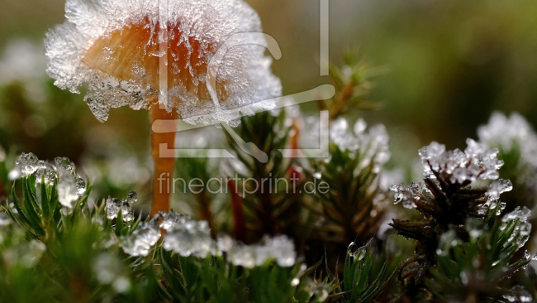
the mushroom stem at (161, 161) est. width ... 2 millimeters
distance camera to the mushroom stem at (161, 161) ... 57 millimeters
